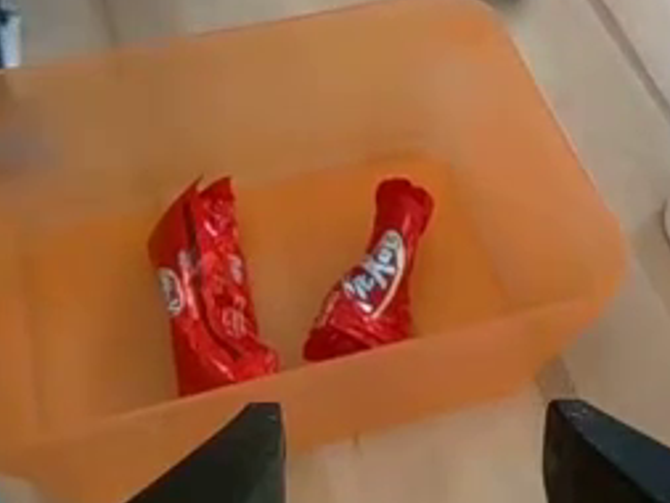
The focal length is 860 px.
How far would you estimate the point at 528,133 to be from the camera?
27.6 centimetres

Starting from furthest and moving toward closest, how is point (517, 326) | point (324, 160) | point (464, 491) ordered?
point (324, 160), point (464, 491), point (517, 326)

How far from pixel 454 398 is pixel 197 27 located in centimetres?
20.4

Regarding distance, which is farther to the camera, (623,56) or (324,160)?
(623,56)

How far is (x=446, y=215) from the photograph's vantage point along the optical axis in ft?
1.047

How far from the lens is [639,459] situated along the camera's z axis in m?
0.087

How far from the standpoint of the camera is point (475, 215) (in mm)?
317

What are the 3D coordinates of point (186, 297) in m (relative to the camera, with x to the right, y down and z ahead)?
(-0.046, 0.015, 0.271)

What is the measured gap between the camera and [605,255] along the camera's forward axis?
0.788 ft

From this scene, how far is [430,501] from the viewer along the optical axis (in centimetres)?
26.0

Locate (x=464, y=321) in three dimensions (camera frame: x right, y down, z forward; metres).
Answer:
(0.045, 0.024, 0.294)

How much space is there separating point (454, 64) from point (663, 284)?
10.9 centimetres

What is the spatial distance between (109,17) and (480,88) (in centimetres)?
17.3

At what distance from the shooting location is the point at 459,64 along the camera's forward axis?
0.305m

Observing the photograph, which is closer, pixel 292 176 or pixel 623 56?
pixel 292 176

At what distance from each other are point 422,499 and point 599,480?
0.180 metres

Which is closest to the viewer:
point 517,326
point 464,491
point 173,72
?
point 517,326

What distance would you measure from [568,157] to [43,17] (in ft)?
0.792

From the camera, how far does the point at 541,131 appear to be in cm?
26.6

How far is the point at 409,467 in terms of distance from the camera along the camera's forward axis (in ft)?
0.873

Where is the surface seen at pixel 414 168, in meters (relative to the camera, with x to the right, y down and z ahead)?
(0.031, -0.032, 0.331)

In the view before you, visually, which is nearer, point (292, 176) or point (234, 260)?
point (234, 260)
